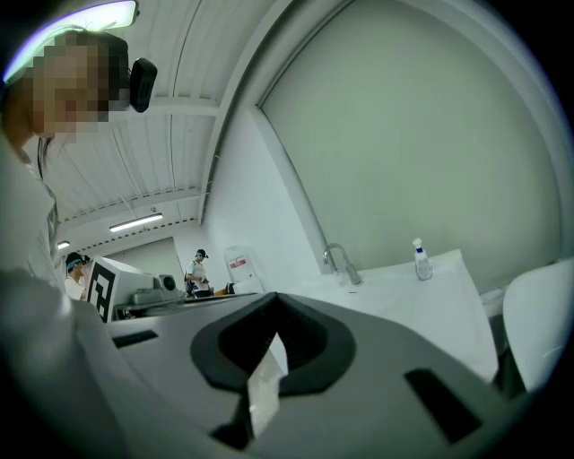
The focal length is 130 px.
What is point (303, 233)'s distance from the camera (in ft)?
2.920

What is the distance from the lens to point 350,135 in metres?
0.632

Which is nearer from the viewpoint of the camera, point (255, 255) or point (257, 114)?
point (257, 114)

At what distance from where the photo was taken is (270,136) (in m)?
1.007

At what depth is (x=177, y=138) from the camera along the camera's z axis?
1.246 m

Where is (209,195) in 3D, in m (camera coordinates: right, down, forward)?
(-1.485, -0.670, 2.496)

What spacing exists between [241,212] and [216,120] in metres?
1.080

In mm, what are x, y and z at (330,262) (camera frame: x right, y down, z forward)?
(338, 237, 917)

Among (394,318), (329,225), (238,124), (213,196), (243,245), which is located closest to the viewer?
(394,318)

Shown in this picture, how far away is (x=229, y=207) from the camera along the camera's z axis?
181.4cm

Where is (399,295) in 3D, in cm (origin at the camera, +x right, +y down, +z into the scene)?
(43.5, 24.8, 38.2)

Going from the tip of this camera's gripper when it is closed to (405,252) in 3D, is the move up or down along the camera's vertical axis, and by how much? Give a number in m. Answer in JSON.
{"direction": "down", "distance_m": 0.071}

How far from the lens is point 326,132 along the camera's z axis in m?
0.729

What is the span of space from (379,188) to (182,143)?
7.169ft

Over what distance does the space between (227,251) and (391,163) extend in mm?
1752

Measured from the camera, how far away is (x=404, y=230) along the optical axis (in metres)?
0.556

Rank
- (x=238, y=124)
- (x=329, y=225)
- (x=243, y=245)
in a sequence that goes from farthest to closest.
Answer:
(x=243, y=245)
(x=238, y=124)
(x=329, y=225)

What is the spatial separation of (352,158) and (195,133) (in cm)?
181.8

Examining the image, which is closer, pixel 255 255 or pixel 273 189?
pixel 273 189

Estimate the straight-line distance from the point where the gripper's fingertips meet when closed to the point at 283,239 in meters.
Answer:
0.962

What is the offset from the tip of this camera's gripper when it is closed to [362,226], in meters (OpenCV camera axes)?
(0.475, -0.069, 0.619)

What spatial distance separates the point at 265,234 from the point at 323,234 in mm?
543

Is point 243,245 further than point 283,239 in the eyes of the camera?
Yes

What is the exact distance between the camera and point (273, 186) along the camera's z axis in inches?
39.71

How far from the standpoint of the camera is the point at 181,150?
1450 millimetres

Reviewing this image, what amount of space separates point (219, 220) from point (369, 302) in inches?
96.64

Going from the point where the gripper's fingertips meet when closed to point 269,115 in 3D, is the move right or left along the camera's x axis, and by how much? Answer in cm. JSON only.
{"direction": "left", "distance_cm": 11.8}
